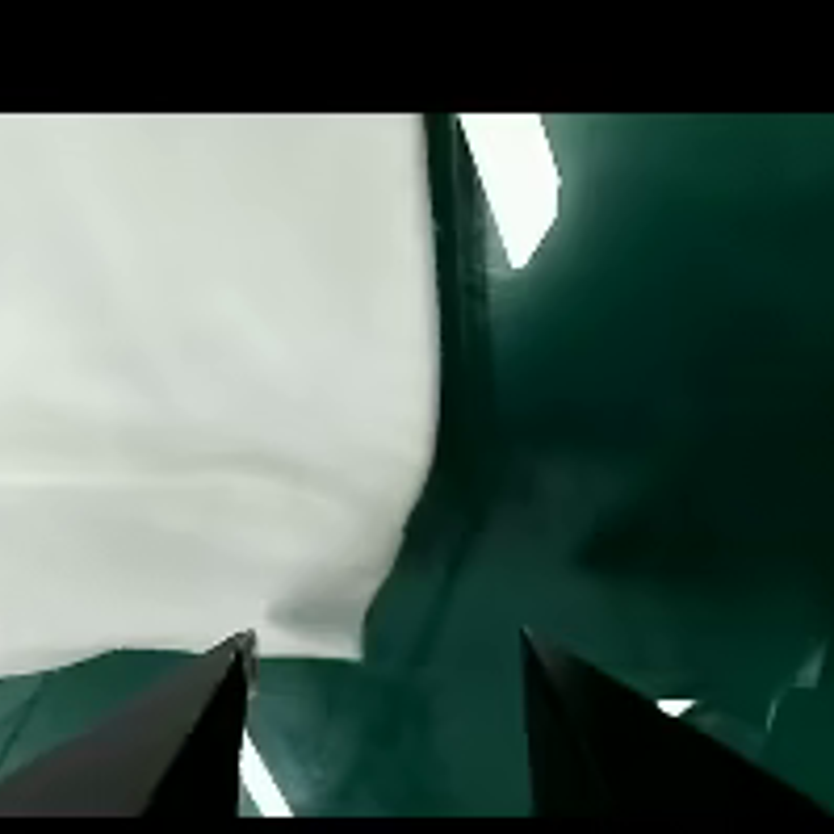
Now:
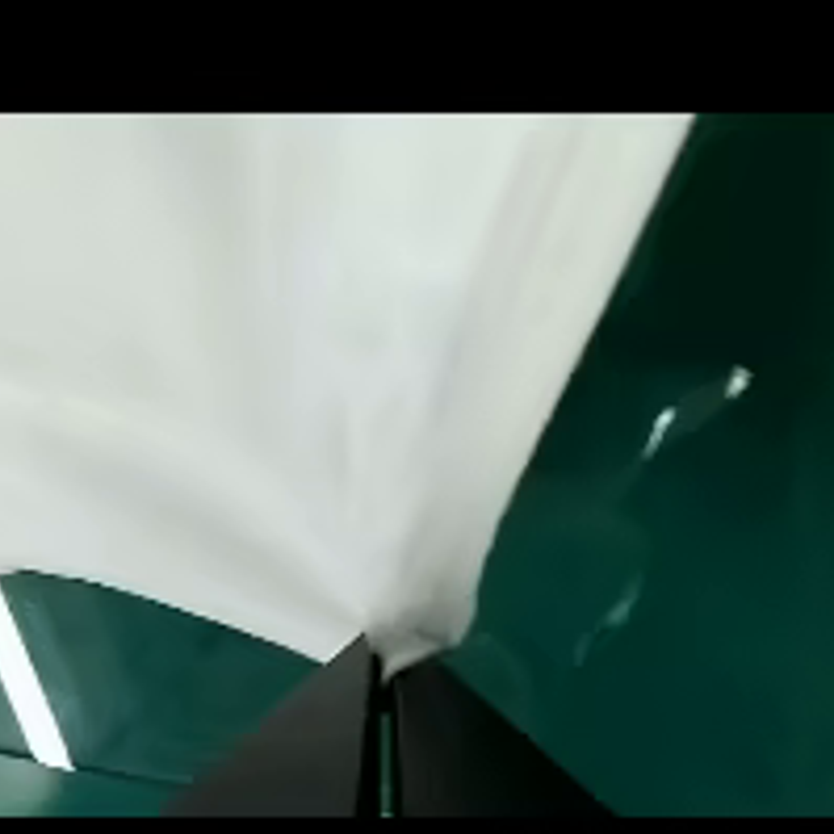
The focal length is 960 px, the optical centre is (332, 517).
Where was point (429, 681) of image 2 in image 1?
on the gripper
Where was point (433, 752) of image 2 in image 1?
on the gripper
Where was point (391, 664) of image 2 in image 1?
on the gripper
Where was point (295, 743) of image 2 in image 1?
on the gripper
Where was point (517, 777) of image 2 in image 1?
on the gripper
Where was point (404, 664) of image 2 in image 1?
on the gripper
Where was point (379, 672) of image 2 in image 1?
on the gripper
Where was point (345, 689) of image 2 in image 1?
on the gripper
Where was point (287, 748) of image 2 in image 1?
on the gripper
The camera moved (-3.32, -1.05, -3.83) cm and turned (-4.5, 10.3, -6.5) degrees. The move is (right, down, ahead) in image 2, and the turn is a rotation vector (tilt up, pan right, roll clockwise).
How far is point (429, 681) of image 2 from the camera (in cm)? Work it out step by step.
In image 1: it moves with the camera, so can't triangulate
Depth by eye: about 14.1 cm
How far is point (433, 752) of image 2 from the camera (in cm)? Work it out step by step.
In image 1: it moves with the camera, so can't triangulate
Depth by eye: about 11.9 cm
